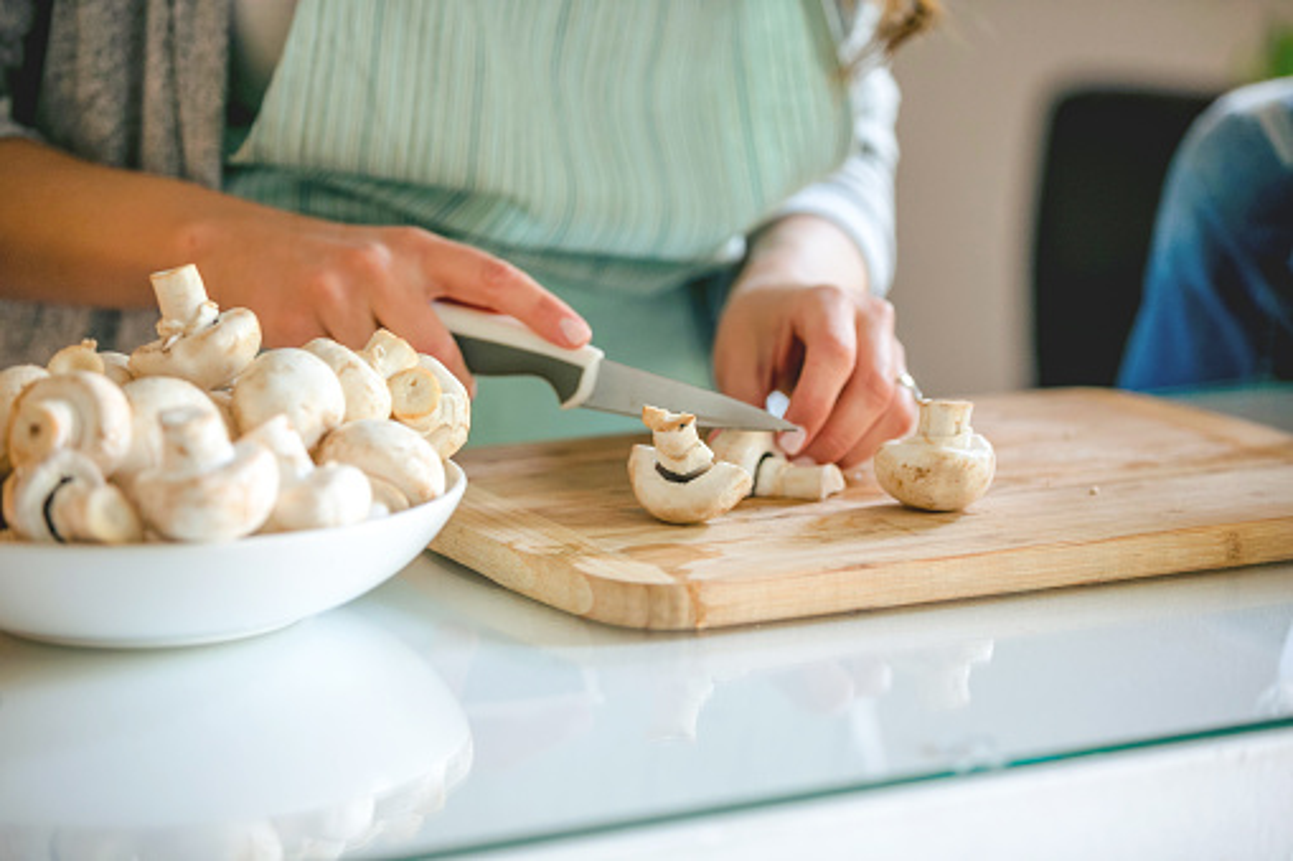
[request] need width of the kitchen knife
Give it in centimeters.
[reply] 3.0 centimeters.
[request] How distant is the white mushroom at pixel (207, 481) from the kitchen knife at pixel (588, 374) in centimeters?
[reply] 32.8 centimeters.
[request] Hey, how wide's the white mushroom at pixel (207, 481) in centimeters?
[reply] 4.8 centimeters.
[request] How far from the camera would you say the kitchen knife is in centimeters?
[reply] 107.1 centimeters.
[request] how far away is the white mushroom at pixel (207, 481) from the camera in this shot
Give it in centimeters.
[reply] 77.5 centimeters.
